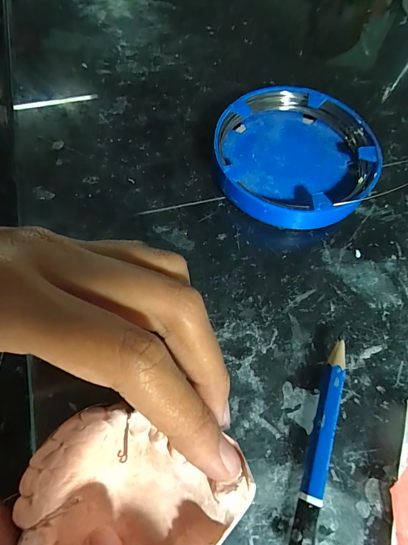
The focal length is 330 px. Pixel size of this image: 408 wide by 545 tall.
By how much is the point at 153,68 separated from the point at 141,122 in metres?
0.04

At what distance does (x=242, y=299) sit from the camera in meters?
0.14

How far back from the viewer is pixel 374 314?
14.4 centimetres

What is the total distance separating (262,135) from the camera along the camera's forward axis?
17.8cm

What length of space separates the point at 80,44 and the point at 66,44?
1.0 cm

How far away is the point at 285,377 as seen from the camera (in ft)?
0.43

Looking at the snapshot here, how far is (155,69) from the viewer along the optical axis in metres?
0.20

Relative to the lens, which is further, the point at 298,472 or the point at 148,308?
the point at 298,472

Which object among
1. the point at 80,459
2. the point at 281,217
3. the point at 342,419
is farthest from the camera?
the point at 281,217

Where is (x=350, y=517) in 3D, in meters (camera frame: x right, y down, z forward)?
(0.050, 0.083, 0.114)

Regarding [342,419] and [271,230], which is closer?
[342,419]

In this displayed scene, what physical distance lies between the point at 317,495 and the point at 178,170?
0.480ft

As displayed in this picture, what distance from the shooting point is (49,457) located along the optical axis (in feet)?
0.32

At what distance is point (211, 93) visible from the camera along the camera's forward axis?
195mm

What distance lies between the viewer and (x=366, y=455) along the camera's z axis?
12.2cm

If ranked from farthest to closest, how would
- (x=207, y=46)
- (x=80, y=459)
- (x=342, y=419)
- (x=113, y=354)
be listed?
(x=207, y=46) → (x=342, y=419) → (x=80, y=459) → (x=113, y=354)

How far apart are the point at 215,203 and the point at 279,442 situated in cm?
10.9

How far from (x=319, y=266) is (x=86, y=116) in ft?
0.48

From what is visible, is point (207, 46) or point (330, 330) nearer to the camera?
point (330, 330)

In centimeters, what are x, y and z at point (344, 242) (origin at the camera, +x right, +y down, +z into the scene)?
(6.7, -1.4, 15.9)

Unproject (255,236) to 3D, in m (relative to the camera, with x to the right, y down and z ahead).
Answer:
(0.025, -0.017, 0.159)

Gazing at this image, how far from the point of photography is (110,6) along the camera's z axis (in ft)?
0.73
